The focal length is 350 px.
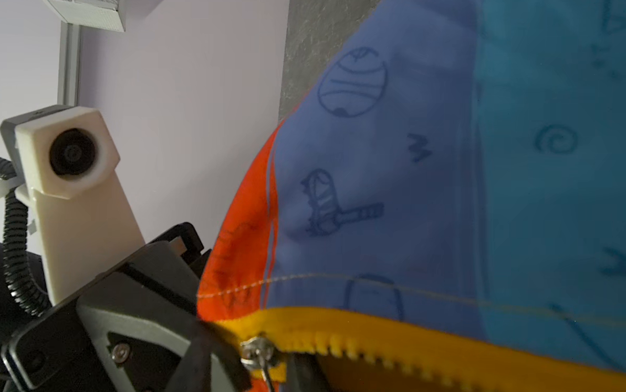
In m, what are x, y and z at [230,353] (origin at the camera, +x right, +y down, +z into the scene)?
(-0.024, 0.040, 0.100)

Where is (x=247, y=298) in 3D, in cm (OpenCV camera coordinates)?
(-1.7, 2.4, 9.1)

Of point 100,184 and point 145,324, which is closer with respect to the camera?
point 145,324

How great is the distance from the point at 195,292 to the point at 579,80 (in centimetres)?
11.6

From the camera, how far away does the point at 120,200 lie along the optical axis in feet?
0.48

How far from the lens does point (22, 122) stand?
0.12 metres

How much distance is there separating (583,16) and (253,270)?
0.271ft

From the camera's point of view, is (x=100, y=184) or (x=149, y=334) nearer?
(x=149, y=334)

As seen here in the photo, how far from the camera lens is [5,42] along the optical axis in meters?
0.49

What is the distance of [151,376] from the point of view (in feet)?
0.44

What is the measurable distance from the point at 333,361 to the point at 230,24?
649mm

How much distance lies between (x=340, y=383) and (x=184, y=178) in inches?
23.93

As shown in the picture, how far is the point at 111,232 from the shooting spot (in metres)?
0.15

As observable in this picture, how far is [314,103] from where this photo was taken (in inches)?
3.84

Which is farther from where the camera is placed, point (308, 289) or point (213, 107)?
point (213, 107)

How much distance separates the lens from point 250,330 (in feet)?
0.29

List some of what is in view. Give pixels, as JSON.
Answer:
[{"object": "yellow zipper", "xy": [502, 375]}]

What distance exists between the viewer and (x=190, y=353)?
8.3 centimetres
